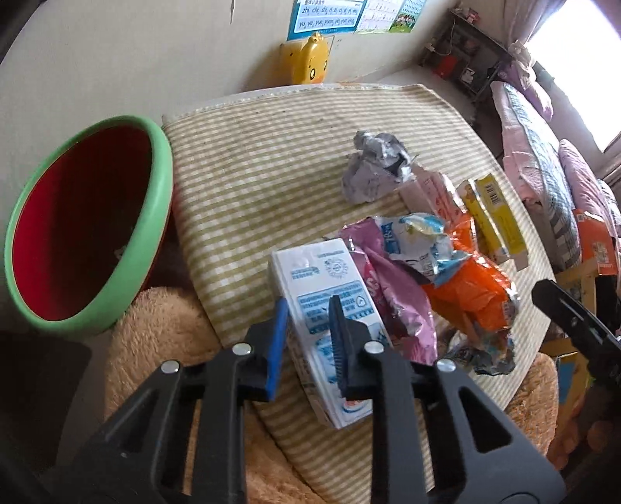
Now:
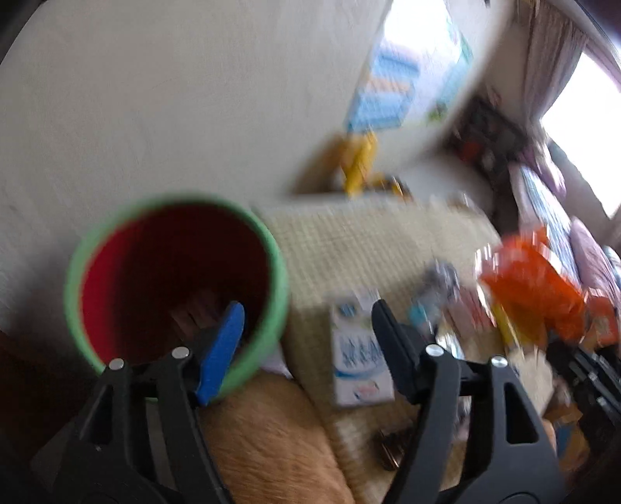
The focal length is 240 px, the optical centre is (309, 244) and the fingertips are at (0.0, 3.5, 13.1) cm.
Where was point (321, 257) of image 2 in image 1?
[226, 144]
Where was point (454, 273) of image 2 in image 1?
[401, 147]
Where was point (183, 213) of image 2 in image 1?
[93, 141]
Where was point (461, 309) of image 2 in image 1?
[416, 193]
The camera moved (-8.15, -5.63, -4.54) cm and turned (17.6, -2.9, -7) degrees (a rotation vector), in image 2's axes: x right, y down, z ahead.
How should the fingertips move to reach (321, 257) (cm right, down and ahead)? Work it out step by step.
In image 1: (226, 144)
Lens distortion: too large to triangulate
Estimated depth ≈ 29.6 cm
Right of the camera ≈ 1.6 cm
Down from the camera ≈ 1.7 cm
Offset = (right, down, depth) − fingertips = (1.6, 1.7, 29.6) − (0.0, 3.5, 13.1) = (1.6, -1.8, 16.5) cm
Would closing now pinch that exact spot? no
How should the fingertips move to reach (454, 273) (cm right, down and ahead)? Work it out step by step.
In image 1: (401, 147)
Lens distortion: too large to triangulate
Estimated depth ≈ 27.0 cm
Right of the camera ≈ 19.0 cm
Down from the camera ≈ 3.9 cm
Offset = (right, down, depth) − fingertips = (19.0, 3.9, 27.0) − (0.0, 3.5, 13.1) = (19.0, 0.4, 13.9) cm
Would closing now pinch that exact spot? no
